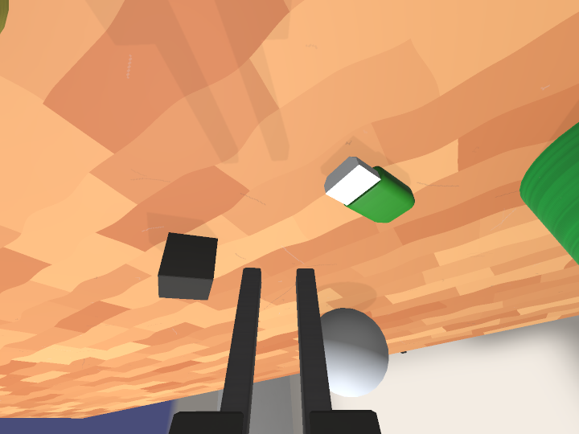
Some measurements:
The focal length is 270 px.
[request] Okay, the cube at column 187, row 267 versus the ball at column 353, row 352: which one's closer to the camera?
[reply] The cube
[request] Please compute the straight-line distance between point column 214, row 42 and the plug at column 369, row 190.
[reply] ~0.085 metres
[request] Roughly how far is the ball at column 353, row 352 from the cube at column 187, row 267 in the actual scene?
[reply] ~0.153 metres
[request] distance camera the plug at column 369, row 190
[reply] ~0.125 metres
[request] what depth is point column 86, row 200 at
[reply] ~0.132 metres
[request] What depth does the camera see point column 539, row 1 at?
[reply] ~0.083 metres
